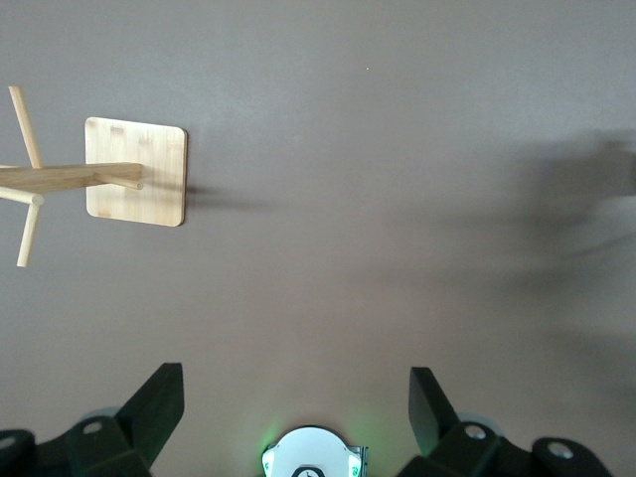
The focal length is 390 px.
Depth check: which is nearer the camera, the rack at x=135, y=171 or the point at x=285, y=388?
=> The rack at x=135, y=171
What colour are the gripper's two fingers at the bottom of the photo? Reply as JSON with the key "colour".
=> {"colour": "black"}
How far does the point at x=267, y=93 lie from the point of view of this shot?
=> 59.6 cm
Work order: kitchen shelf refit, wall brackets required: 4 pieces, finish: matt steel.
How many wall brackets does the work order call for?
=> 4 pieces
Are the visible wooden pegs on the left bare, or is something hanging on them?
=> bare
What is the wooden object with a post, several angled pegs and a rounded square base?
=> a mug rack
